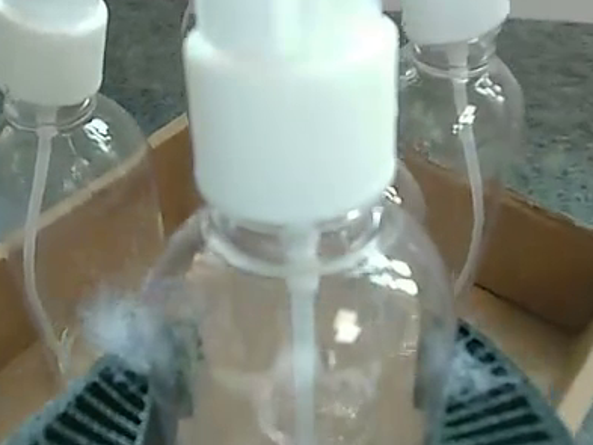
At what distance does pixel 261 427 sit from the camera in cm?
8.3

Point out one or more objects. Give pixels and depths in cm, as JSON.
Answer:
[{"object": "cardboard box", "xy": [562, 284], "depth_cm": 21.7}]

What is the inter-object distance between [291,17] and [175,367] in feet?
0.148

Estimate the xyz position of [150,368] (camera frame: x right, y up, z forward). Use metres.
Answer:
(-0.020, -0.020, 0.091)

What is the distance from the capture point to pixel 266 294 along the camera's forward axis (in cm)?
7.7

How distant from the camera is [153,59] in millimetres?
336

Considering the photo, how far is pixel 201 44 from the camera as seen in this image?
2.60 inches

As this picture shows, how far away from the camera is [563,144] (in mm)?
297

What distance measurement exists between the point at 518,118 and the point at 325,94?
0.404 feet

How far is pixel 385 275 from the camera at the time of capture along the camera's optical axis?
0.082 m

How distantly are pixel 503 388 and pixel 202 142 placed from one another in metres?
0.053

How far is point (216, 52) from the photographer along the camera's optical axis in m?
0.065

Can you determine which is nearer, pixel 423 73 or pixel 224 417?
pixel 224 417

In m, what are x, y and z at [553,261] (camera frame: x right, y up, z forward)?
(0.077, -0.012, 0.215)

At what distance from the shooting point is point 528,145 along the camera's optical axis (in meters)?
0.296

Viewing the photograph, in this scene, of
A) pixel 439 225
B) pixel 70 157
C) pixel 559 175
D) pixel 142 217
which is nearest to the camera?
pixel 70 157

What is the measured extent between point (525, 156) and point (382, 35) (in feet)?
0.782

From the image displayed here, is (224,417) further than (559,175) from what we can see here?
No
